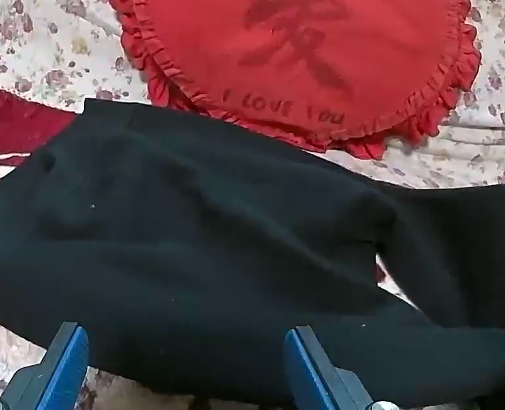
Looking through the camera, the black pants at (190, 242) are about 0.238 m away.
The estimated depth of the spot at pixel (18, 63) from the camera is 0.449 m.
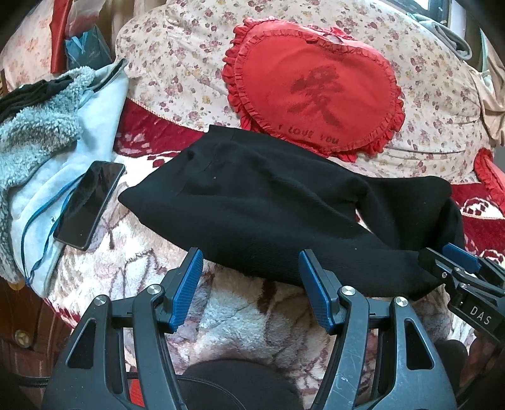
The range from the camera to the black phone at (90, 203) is 0.216 m.
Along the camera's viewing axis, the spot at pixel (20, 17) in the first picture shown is 0.449 m out.
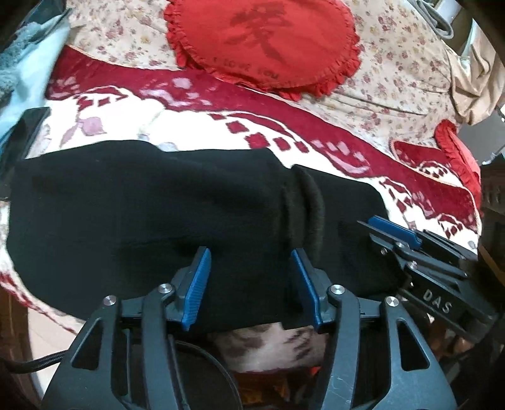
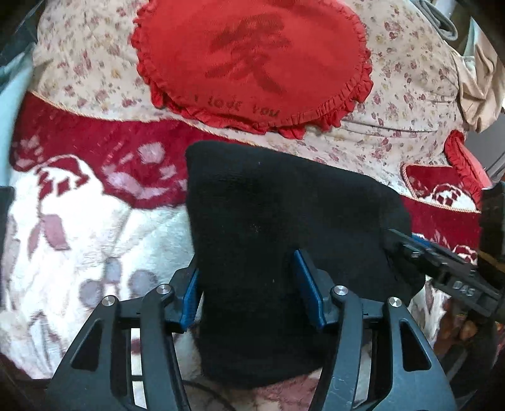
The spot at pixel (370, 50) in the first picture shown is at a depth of 0.386 m.
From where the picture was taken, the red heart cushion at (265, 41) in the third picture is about 0.259 m away.
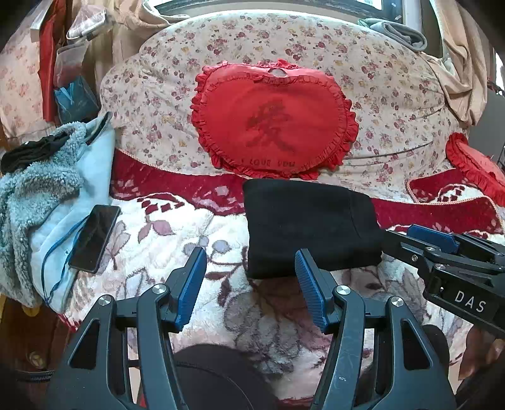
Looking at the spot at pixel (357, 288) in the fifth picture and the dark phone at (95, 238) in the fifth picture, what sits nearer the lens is the spot at pixel (357, 288) in the fifth picture.
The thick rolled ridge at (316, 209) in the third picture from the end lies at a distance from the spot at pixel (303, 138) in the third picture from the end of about 0.143 m.
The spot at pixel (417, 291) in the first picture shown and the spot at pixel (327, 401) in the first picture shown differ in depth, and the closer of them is the spot at pixel (327, 401) in the first picture shown.
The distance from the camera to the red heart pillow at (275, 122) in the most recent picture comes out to 0.414 m.
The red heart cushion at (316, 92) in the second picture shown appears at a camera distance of 0.317 m.
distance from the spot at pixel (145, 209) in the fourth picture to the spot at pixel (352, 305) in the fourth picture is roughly 0.162 m
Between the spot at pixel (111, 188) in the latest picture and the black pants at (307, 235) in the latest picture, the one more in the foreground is the black pants at (307, 235) in the latest picture.
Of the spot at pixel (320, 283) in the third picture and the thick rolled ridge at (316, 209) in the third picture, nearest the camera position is the spot at pixel (320, 283) in the third picture.
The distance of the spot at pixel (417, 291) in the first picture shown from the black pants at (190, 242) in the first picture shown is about 0.160 m.
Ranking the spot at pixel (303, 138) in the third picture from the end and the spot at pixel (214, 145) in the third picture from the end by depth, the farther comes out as the spot at pixel (303, 138) in the third picture from the end.
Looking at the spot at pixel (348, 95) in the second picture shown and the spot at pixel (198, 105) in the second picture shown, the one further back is the spot at pixel (198, 105) in the second picture shown.
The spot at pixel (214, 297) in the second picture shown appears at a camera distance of 0.170 m.
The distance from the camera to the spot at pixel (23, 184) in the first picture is 0.262 m.
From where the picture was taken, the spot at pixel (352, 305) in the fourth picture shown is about 0.063 m away.
